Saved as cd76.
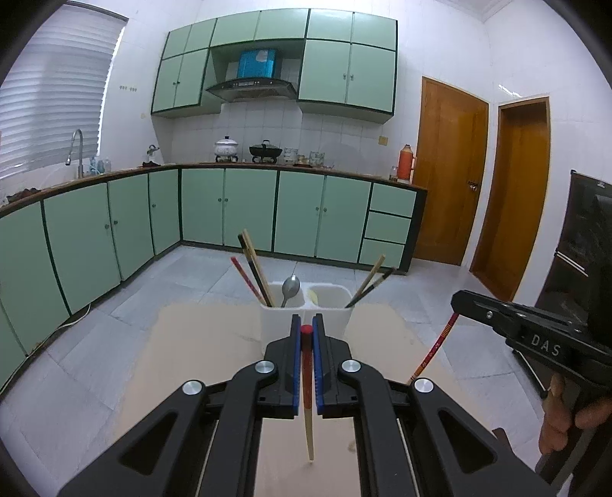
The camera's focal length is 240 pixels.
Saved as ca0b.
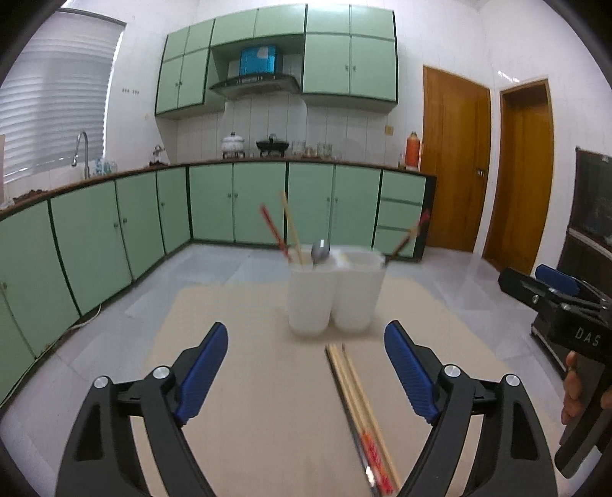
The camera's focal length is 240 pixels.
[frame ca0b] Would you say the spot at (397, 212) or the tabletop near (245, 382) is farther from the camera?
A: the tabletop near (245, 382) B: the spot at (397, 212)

B

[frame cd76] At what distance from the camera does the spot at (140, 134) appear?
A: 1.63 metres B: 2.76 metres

A

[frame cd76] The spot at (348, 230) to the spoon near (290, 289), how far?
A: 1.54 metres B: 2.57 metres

A

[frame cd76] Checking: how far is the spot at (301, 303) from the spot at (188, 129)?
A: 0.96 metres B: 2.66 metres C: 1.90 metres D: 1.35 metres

B

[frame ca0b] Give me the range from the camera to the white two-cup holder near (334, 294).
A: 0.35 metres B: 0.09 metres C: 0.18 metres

A

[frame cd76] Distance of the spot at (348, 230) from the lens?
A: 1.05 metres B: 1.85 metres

B

